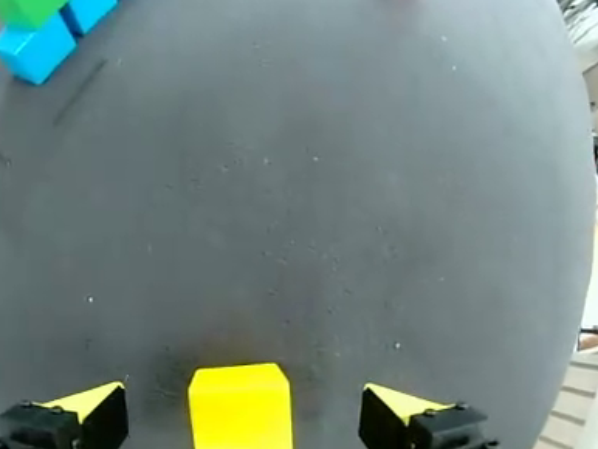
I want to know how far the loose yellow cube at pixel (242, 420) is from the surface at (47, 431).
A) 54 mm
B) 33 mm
A

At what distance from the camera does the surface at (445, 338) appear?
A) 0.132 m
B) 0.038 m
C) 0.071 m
A

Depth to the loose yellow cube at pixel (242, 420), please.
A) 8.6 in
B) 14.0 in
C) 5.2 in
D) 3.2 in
D

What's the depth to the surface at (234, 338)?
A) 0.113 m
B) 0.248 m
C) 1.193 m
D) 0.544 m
A

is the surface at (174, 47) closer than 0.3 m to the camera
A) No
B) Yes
B

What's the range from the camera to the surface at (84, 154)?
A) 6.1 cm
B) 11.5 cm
B

